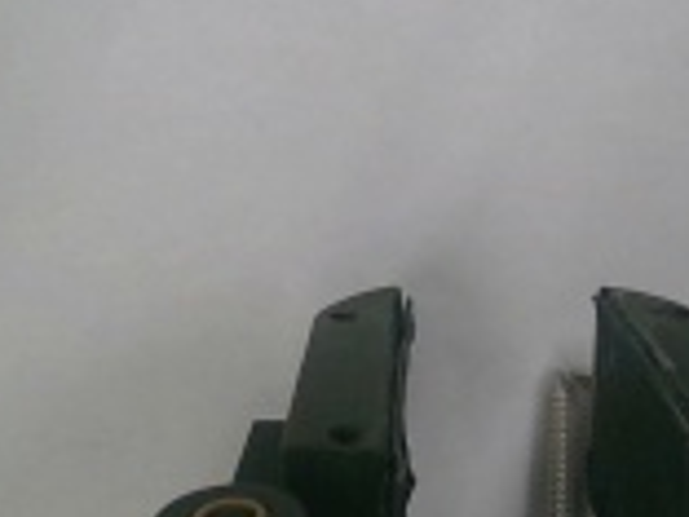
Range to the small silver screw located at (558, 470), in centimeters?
12.4 cm
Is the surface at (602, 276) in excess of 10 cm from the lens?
yes
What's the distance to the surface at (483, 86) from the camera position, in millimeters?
130 mm
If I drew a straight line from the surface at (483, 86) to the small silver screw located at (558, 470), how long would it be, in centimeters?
5.2 cm
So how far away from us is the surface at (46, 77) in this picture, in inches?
4.9 in
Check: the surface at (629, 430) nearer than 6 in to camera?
yes
